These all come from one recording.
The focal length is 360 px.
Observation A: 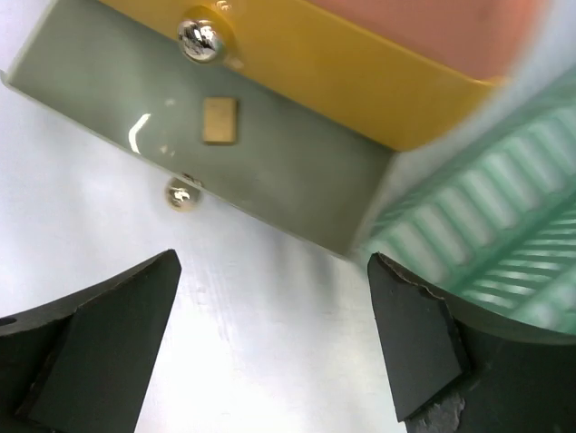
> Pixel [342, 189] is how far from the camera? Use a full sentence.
Looking through the camera, pixel [342, 189] is about 286 millimetres away.
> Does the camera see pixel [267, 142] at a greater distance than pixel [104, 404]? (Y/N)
Y.
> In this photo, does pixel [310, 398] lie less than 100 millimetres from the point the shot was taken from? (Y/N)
N.
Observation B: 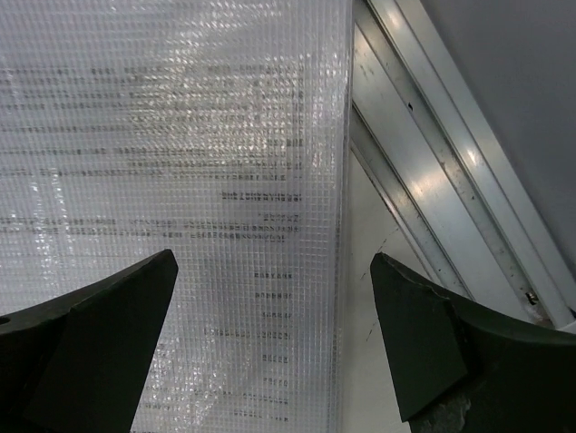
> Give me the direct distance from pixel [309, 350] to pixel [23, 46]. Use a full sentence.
distance from pixel [309, 350] to pixel [23, 46] is roughly 199 millimetres
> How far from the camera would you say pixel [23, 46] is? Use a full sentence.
Looking through the camera, pixel [23, 46] is about 160 millimetres away.
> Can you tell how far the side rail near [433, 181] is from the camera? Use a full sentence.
The depth at the side rail near [433, 181] is 167 millimetres.
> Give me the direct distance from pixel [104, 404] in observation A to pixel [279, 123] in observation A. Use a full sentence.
The actual distance between pixel [104, 404] in observation A and pixel [279, 123] in observation A is close to 239 millimetres.
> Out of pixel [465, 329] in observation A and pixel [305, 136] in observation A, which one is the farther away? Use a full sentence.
Of pixel [465, 329] in observation A and pixel [305, 136] in observation A, the more distant from the viewpoint is pixel [305, 136] in observation A.
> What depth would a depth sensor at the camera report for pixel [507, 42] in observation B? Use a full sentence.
From where the picture was taken, pixel [507, 42] in observation B is about 142 millimetres away.
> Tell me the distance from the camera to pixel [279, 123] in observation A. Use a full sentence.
The z-distance from the camera to pixel [279, 123] in observation A is 290 millimetres.
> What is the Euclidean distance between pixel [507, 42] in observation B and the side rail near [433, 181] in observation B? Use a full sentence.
As the crow flies, pixel [507, 42] in observation B to the side rail near [433, 181] in observation B is 62 millimetres.
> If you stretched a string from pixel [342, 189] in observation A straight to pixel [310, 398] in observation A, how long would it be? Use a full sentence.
A string stretched from pixel [342, 189] in observation A to pixel [310, 398] in observation A would measure 166 millimetres.
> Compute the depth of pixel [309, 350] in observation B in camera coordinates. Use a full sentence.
Along the camera's viewing axis, pixel [309, 350] in observation B is 186 millimetres out.
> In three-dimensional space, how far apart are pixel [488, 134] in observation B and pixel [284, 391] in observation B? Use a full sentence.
The 3D distance between pixel [488, 134] in observation B and pixel [284, 391] in observation B comes to 166 millimetres.
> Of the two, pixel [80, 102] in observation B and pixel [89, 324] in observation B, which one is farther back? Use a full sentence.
Between pixel [80, 102] in observation B and pixel [89, 324] in observation B, the object deeper in the scene is pixel [80, 102] in observation B.
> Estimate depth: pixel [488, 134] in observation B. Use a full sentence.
Pixel [488, 134] in observation B is at a depth of 161 millimetres.
